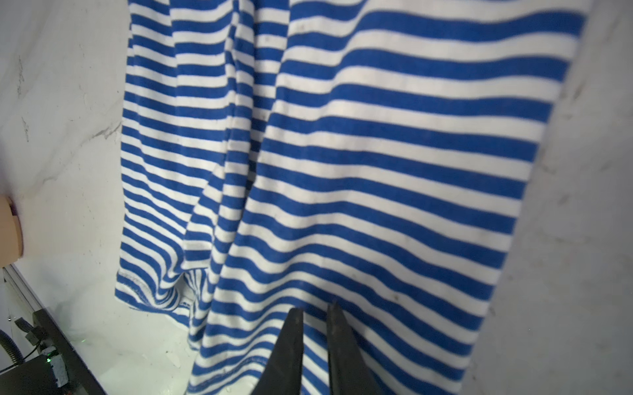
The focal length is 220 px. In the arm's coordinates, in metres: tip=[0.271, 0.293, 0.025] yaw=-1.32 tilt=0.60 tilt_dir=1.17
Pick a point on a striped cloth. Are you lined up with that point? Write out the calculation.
Striped cloth: at (381, 106)
Where the gripper would land if lowered straight down: (315, 318)
Gap right in the image ≈ 0.025 m
Gap up in the image ≈ 0.079 m
Image right, in the arm's axes = (cos(yaw), sin(yaw)) = (cos(-1.32), sin(-1.32)) = (0.248, -0.969)
Image up, in the arm's axes = (-sin(yaw), cos(yaw)) = (0.969, 0.248)
Move = gap right * image right + gap up * image up = 0.025 * (0.248, -0.969) + 0.079 * (0.969, 0.248) = (0.083, -0.005) m
New position = tip + move = (0.271, 0.293) + (0.083, -0.005) = (0.354, 0.288) m
Length of the move = sqrt(0.083^2 + (-0.005)^2) = 0.083 m
Lined up (within 0.02 m)? 0.083 >= 0.02, so no
